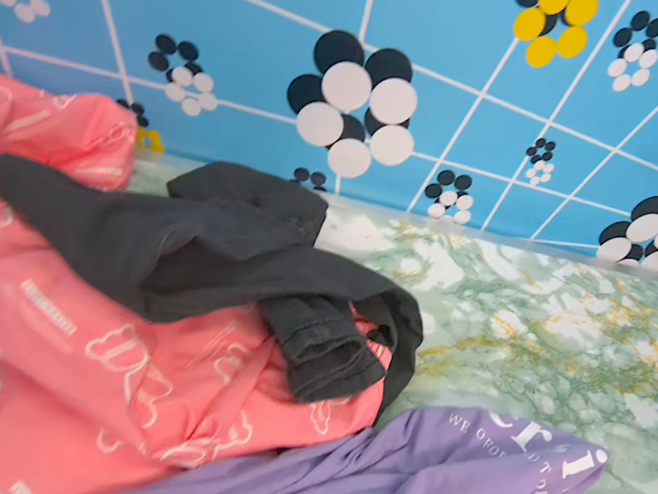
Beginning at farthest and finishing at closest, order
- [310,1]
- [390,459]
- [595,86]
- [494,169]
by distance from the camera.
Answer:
[494,169] → [595,86] → [310,1] → [390,459]

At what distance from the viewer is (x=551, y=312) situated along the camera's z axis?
1.998 ft

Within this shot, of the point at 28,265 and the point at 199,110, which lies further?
the point at 199,110

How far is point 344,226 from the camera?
2.016 feet

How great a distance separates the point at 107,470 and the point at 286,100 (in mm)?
409

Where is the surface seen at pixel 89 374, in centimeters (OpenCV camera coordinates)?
(-13.9, 7.1, 30.3)

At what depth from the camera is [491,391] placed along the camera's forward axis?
50.9 cm

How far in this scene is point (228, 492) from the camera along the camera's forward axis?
1.038 ft

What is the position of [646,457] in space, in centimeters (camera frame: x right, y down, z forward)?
(36.3, 22.4, 49.9)

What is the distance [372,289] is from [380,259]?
0.164 m

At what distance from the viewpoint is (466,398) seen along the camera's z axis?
1.629 ft

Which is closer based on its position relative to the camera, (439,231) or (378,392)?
(378,392)

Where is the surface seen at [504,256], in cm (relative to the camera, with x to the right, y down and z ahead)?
(25.1, 1.2, 65.5)

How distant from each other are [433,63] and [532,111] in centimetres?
14.0

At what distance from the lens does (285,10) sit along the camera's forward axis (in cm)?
51.6

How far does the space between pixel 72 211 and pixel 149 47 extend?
27.8 cm

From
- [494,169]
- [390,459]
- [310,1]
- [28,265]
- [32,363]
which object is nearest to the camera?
[32,363]

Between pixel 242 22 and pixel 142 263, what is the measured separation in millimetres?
322

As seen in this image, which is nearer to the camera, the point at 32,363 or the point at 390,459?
the point at 32,363

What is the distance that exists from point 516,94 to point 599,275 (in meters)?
0.304

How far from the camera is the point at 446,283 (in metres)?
0.594

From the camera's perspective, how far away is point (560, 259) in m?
0.685

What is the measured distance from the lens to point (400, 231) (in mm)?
631
